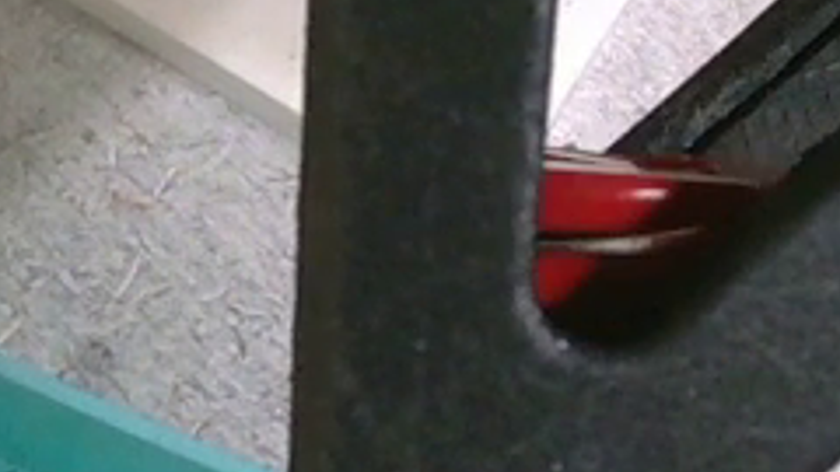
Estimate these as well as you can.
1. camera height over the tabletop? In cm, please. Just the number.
27.6
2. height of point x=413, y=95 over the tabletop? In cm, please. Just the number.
22.1
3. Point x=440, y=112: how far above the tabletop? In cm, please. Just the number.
22.1
